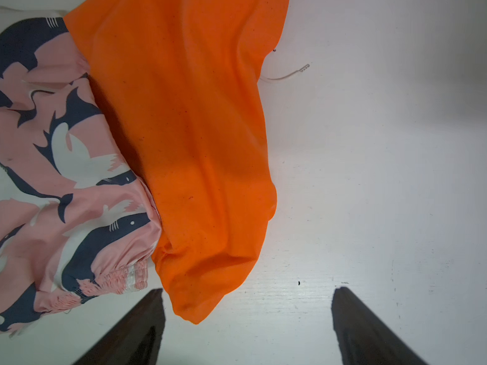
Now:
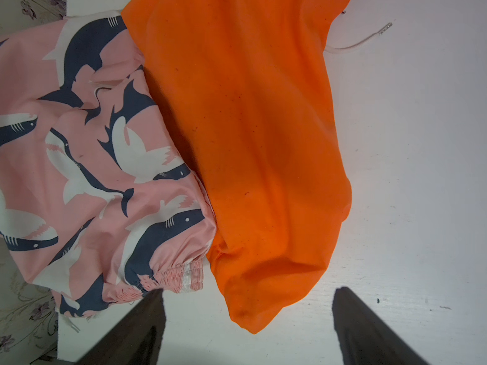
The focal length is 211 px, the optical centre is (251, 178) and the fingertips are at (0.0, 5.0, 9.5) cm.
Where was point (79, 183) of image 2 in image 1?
[5, 189]
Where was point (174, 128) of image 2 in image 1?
[121, 137]
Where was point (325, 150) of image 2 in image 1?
[256, 162]
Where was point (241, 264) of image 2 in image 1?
[185, 262]
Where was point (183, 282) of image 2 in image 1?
[126, 283]
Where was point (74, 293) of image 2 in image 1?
out of view
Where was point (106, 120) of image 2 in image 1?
[45, 125]
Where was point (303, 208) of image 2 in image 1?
[239, 209]
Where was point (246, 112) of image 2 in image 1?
[192, 125]
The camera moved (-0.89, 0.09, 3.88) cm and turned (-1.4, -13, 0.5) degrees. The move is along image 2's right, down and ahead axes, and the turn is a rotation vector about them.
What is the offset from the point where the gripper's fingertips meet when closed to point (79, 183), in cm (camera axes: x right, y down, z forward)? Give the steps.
In image 1: (5, 189)
Lens distortion: small
With the camera's turn undone = (5, 189) rotated by (1.4, 13, -0.5) degrees = (96, 184)
Disparity in x = 96 - 79 = 17 px
Pixels from centre = 96 - 251 = -155 px
Depth = (focal length * move right - pixels from centre * move ahead) / disparity = (211 * (-0.89) - (-155) * 3.88) / 17 = (-187.79 - (-601.4)) / 17 = 413.61 / 17 = 24.3 cm
Right of the camera = (x - centre x) * depth / focal length = (79 - 251) * 24.3 / 211 = -19.8 cm
Down from the camera = (y - centre y) * depth / focal length = (183 - 178) * 24.3 / 211 = 0.6 cm
Offset = (right, down, depth) - fingertips = (-19.8, 0.6, 24.3) - (0.0, 5.0, 9.5) = (-19.8, -4.4, 14.8) cm
Between the fingers? no
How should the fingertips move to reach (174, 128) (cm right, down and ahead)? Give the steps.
In image 1: (121, 137)
Lens distortion: small
With the camera's turn undone = (121, 137) rotated by (1.4, 13, -0.5) degrees = (179, 137)
Disparity in y = 137 - 128 = 9 px, too small to triangulate
Depth by eye ≈ 23.1 cm
Right of the camera ≈ -8.5 cm
Down from the camera ≈ -5.2 cm
Offset = (right, down, depth) - fingertips = (-8.5, -5.2, 23.1) - (0.0, 5.0, 9.5) = (-8.5, -10.2, 13.6) cm
Between the fingers? no
